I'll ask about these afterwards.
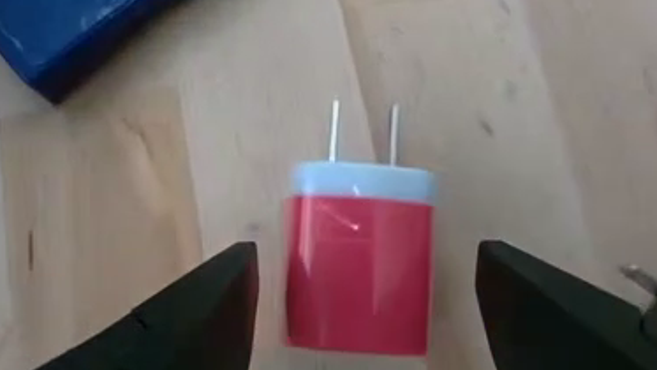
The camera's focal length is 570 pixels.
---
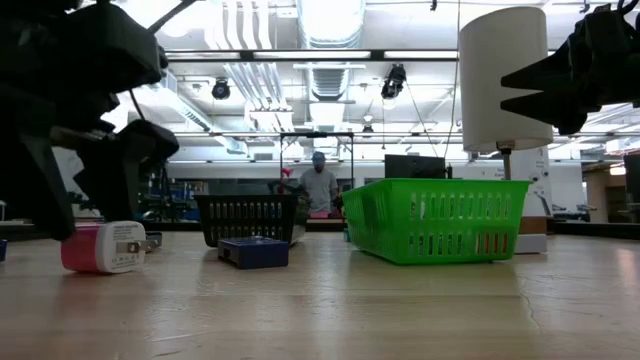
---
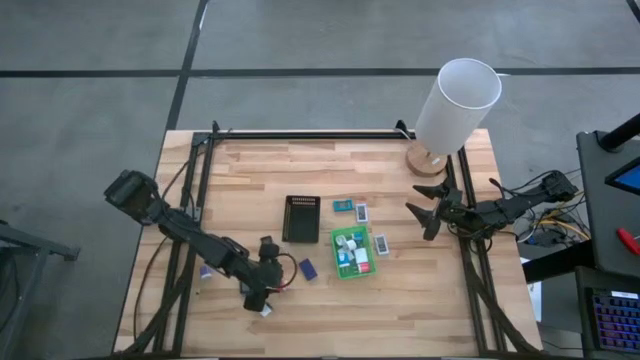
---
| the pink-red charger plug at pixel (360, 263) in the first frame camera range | 4 inches |
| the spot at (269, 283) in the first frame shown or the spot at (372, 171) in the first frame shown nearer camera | the spot at (372, 171) in the first frame shown |
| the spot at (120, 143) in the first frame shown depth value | 5 inches |
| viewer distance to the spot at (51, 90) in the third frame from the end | 5 inches |
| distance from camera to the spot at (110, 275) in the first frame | 5 inches |
